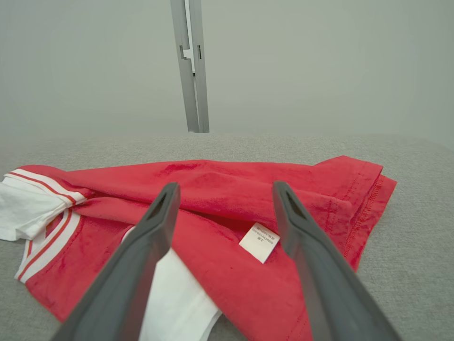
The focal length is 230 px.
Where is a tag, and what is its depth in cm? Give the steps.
Position in the image: (259, 243)
Edges: (250, 254), (269, 229)
Apparent size = √((269 - 250)² + (254 - 229)²) = 31 px
Real size ≈ 2.8 cm
Depth = focal length × real size / apparent size = 230 × 2.8 / 31 = 20.8 cm
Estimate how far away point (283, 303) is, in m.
0.162
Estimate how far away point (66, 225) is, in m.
0.241
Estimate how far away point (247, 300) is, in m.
0.159
